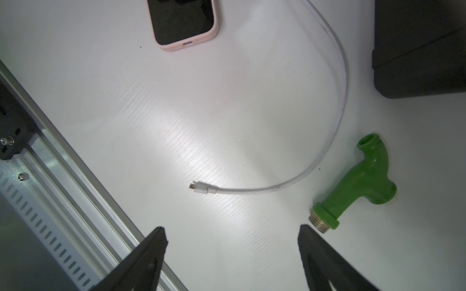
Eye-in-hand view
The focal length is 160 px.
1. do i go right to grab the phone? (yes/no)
No
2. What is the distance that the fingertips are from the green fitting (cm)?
Roughly 14.7 cm.
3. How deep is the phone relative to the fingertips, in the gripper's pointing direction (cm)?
The phone is 15.4 cm ahead.
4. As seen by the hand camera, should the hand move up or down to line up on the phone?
Shift up.
